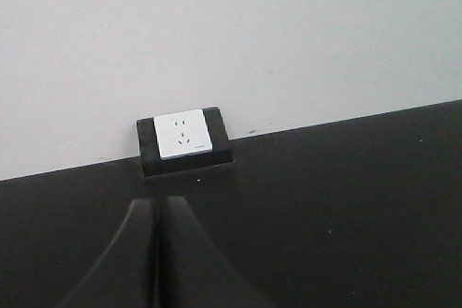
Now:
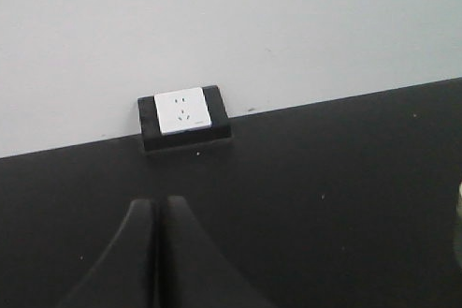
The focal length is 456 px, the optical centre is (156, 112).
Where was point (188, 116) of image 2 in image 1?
[188, 140]
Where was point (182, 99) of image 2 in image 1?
[182, 122]
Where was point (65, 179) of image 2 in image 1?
[62, 206]
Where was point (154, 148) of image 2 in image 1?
[154, 173]
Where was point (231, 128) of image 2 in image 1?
[232, 152]
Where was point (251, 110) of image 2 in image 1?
[252, 131]
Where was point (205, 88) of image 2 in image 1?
[205, 110]
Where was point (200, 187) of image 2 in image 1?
[201, 217]
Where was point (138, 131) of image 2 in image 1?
[137, 154]
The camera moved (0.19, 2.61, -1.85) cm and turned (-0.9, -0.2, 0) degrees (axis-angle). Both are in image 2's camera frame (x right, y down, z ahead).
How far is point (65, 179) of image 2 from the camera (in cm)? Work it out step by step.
Same point in image 1: (62, 206)
Lens distortion: small
Without the rotation = (62, 206) rotated by (0.9, 0.2, 0) degrees = (64, 198)
Disparity in y = 198 − 179 = 19 px
Pixels from centre = 198 − 112 = 86 px
Depth = (focal length × move down − pixels from centre × move ahead) ÷ disparity = (456 × 2.61 − 86 × (-1.85)) ÷ 19 = (1190.16 − (-159.1)) ÷ 19 = 1349.26 ÷ 19 = 71.0 cm
